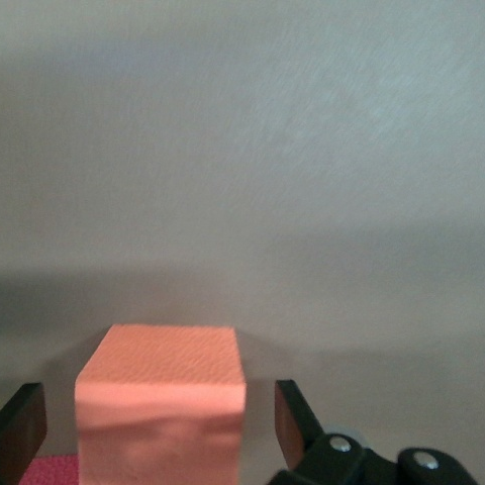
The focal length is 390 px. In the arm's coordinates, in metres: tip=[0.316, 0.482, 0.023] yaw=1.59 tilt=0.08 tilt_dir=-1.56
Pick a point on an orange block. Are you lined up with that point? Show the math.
Orange block: pixel (162, 409)
Going straight down, the gripper lands at: (161, 386)
Gap right in the picture ~ 0.005 m
Gap up in the picture ~ 0.006 m, after correcting for the viewing angle (in raw pixels, the point is below the landing spot)
Picture right, in the arm's axes = (cos(yaw), sin(yaw)) = (cos(1.59), sin(1.59)) = (-0.019, 1.000)
Picture up, in the arm's axes = (-sin(yaw), cos(yaw)) = (-1.000, -0.019)
Move = gap right * picture right + gap up * picture up = 0.005 * (-0.019, 1.000) + 0.006 * (-1.000, -0.019) = (-0.006, 0.005) m
Goal = tip + move = (0.316, 0.482) + (-0.006, 0.005) = (0.310, 0.487) m
Length of the move = sqrt((-0.006)**2 + 0.005**2) = 0.008 m
Lined up (within 0.02 m)? 0.008 < 0.02, so yes
